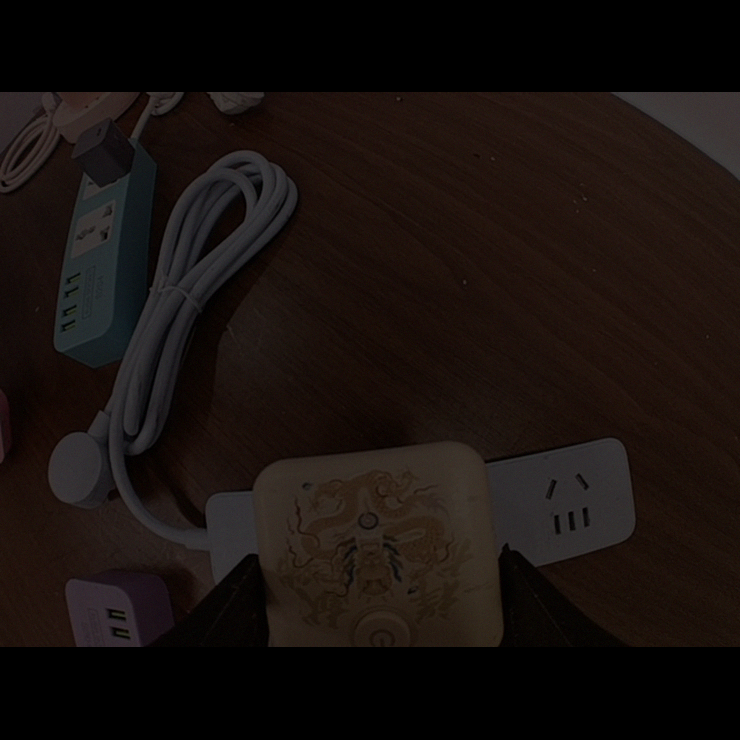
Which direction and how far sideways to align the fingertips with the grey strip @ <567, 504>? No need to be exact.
7 cm to the right.
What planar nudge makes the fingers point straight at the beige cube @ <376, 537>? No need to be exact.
0 cm to the left, 2 cm up.
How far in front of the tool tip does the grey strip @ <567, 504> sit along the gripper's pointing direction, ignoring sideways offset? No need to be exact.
4 cm.
